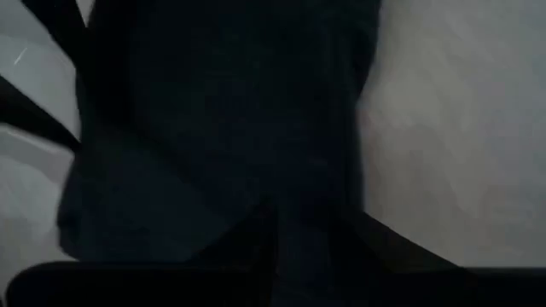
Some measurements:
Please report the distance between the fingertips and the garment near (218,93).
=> Around 8.4 cm.
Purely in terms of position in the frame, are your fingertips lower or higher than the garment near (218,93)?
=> Lower.
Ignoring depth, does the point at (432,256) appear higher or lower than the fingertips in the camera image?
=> Lower.
